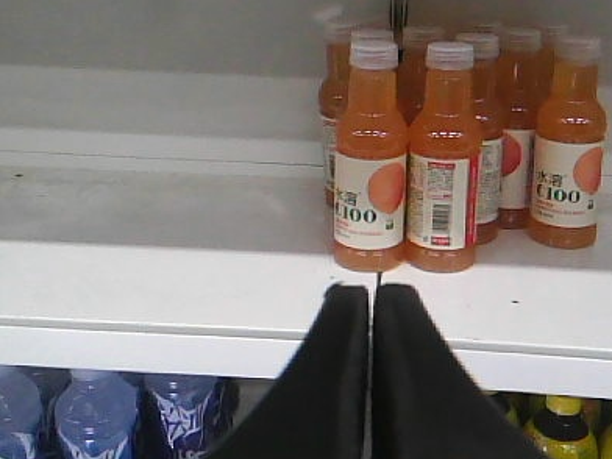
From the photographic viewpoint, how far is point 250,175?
892 millimetres

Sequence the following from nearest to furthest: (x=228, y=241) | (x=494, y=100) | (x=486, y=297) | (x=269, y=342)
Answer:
(x=269, y=342) < (x=486, y=297) < (x=494, y=100) < (x=228, y=241)

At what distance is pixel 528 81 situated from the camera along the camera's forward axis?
707 millimetres

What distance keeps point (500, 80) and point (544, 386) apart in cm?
30.2

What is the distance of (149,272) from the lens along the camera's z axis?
0.679 meters

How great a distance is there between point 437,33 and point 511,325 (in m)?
0.274

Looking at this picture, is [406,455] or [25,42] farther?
[25,42]

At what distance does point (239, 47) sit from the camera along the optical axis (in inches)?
33.28

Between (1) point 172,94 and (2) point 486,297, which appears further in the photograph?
(1) point 172,94

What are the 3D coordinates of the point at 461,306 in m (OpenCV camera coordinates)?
(0.123, 0.062, 0.616)

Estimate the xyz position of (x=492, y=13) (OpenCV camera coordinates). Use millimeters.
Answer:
(199, -232, 799)

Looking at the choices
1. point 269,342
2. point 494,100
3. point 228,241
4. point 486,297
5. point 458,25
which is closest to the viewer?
point 269,342

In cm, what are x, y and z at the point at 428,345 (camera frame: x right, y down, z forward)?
(1.5, 1.4, 9.7)

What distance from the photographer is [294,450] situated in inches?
2.98

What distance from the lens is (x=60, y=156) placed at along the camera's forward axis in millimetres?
920

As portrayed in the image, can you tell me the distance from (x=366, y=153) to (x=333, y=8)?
0.844 feet

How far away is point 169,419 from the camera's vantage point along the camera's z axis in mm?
792

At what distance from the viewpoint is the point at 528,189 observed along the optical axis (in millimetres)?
732

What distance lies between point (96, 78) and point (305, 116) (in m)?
0.239

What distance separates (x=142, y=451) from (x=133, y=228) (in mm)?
216

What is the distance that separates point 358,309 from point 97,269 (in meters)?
0.609

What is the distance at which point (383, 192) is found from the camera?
64.2cm
